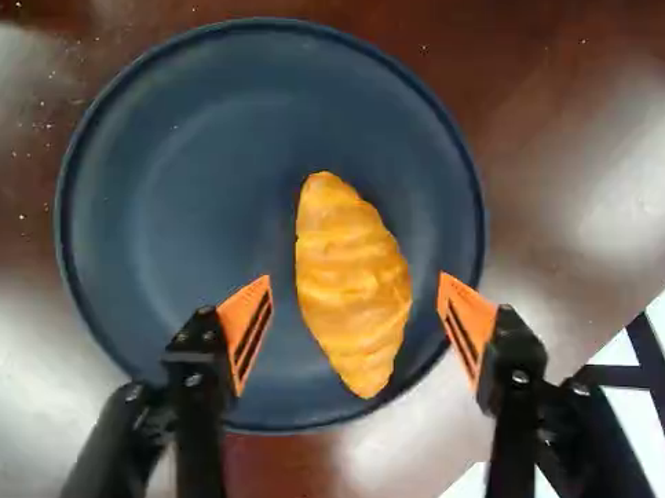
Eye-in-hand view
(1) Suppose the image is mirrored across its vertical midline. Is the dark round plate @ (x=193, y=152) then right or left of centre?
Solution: Right
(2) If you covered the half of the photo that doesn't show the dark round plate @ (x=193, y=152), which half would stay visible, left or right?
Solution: Left
